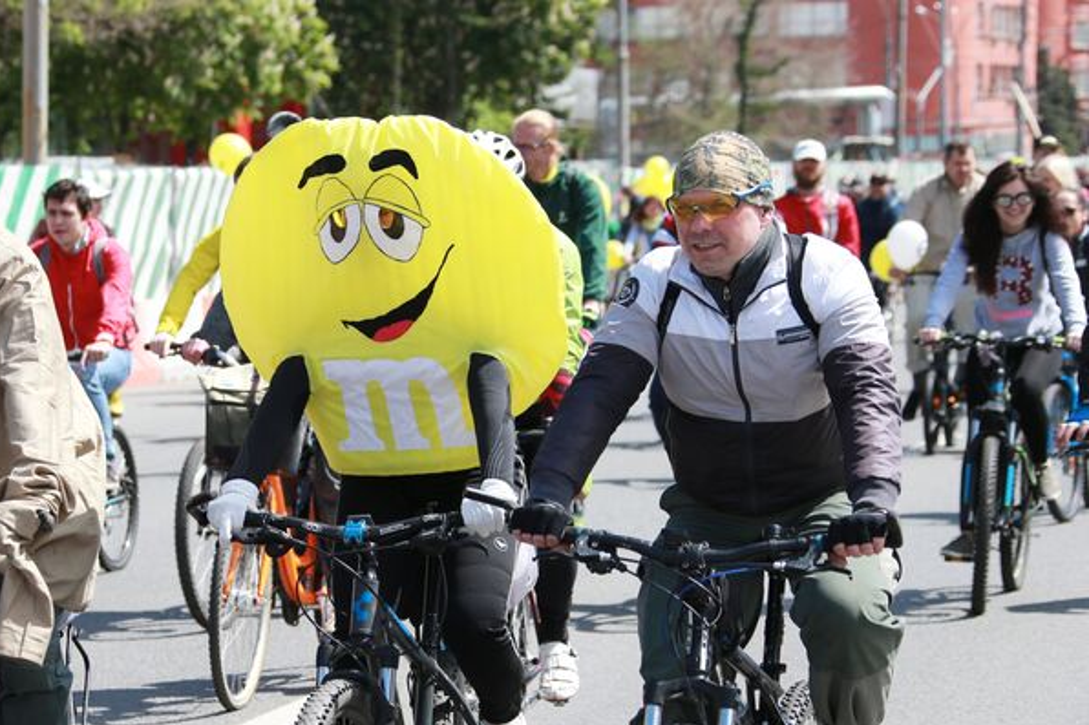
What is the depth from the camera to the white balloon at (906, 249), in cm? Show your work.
Edges: (906, 219), (906, 273)
Real size parallel to the image plane ≈ 33.7 cm
Size in pixels = 273 - 219 = 54 px
Focal length ≈ 2470 px
Depth = focal length · real size / size in pixels = 2470 · 33.7 / 54 = 1541.5 cm
